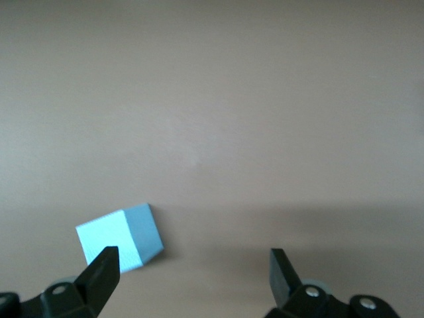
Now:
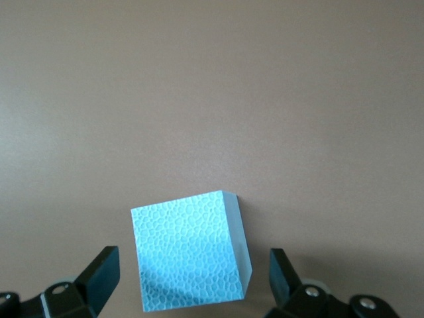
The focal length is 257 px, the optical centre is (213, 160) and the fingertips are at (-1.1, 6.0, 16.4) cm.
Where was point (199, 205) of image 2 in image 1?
[113, 220]
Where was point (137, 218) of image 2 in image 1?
[81, 233]
